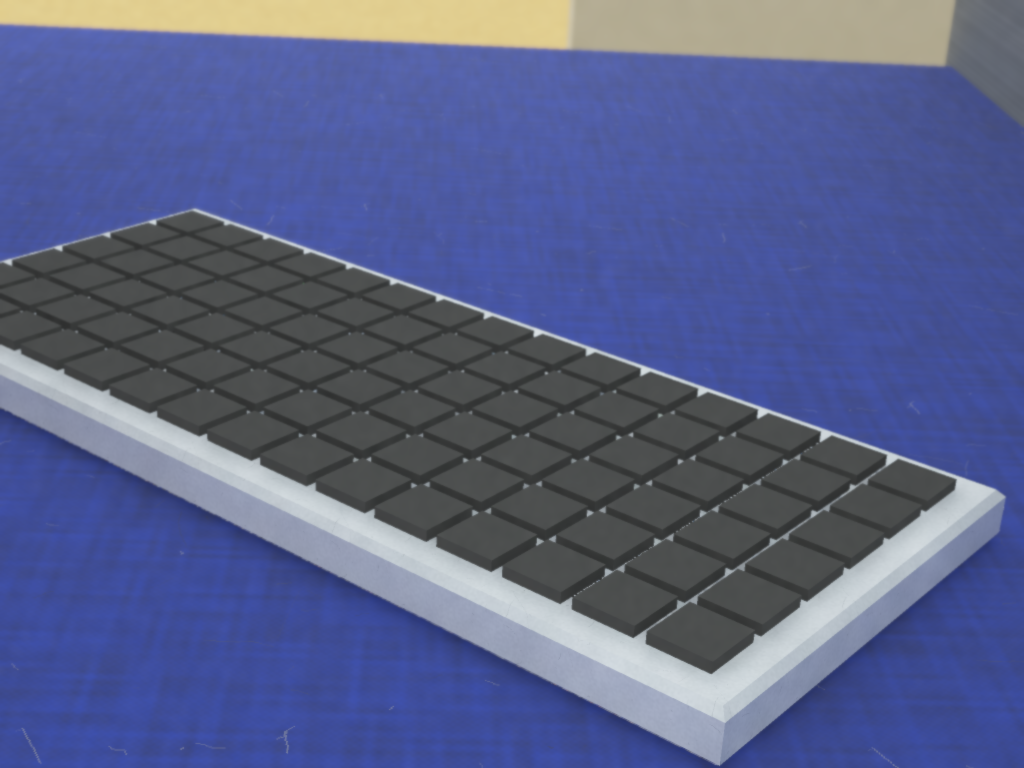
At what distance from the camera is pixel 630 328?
21.09 inches

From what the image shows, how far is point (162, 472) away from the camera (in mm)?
414

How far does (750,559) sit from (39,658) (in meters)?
0.156

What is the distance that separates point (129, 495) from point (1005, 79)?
56.4 cm

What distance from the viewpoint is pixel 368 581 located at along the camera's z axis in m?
0.376

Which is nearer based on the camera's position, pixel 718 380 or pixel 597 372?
pixel 597 372

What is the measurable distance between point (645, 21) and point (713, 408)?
2.427m

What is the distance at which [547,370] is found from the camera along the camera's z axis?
0.464 m

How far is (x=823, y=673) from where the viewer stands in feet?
1.157

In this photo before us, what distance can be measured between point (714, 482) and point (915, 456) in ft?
0.281

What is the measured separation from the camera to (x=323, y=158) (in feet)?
2.267

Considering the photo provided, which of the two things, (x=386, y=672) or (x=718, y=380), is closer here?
(x=386, y=672)

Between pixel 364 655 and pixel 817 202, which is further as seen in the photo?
pixel 817 202

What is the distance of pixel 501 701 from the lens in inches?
13.51

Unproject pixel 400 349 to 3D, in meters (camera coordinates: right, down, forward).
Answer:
(-0.032, -0.010, 0.472)

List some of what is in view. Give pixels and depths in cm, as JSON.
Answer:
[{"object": "keyboard", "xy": [485, 470], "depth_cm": 40.1}]

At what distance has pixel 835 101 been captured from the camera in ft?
2.715

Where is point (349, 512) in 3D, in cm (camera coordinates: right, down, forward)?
(-3.8, 3.0, 38.4)
